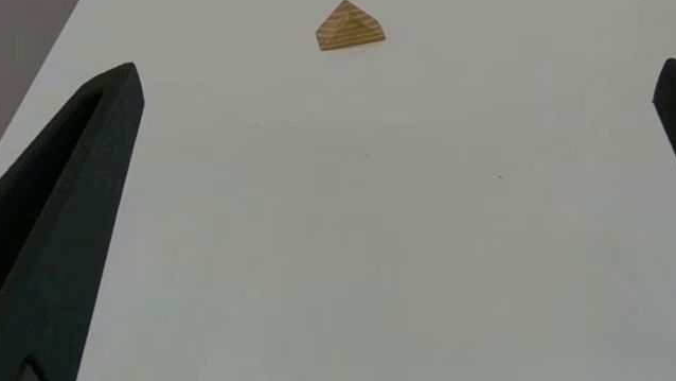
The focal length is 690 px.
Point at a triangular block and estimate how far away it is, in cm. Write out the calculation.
Location: (351, 27)
Opposite edges: (319, 28), (374, 18)
Size in the image = √((374 - 319)² + (28 - 18)²) = 56 px
Physical size ≈ 4.1 cm
Depth = focal length × physical size / size in the image = 690 × 4.1 / 56 = 50.5 cm
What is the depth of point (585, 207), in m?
0.375
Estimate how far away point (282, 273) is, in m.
0.353
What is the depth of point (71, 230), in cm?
8.7
